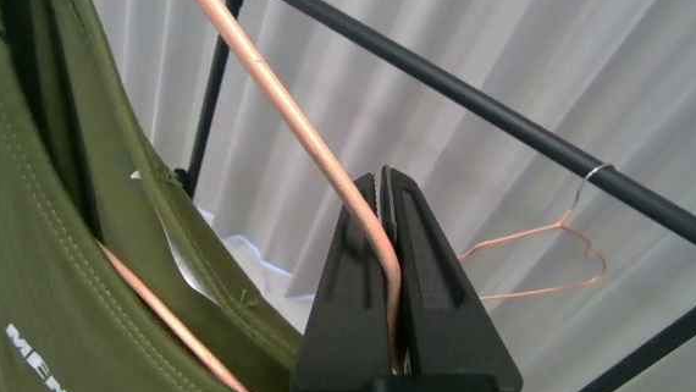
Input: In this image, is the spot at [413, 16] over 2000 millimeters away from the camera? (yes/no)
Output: no
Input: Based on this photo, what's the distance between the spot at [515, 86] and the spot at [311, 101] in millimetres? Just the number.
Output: 598
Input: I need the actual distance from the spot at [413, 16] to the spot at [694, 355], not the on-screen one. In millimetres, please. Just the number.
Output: 1167
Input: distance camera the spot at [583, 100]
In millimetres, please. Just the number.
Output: 969
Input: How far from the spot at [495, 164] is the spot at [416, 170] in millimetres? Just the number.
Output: 215
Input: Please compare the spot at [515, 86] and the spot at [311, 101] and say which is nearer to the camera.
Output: spot at [515, 86]
